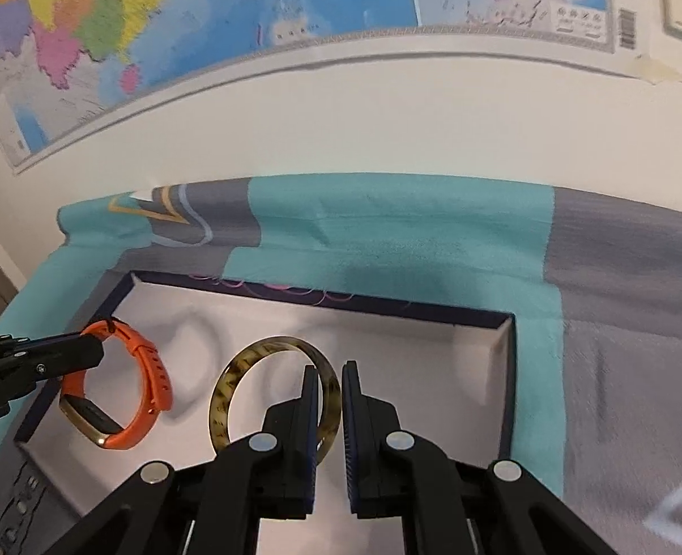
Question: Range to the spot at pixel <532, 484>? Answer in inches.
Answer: 2.3 inches.

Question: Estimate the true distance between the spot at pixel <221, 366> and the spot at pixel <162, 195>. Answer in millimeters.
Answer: 235 millimeters.

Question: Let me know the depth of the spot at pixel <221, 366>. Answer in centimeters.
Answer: 21.4 centimeters.

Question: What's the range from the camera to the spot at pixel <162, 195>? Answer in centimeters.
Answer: 34.6 centimeters.

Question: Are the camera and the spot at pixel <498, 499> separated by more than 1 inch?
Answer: Yes.

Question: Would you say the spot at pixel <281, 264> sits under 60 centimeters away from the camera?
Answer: Yes.

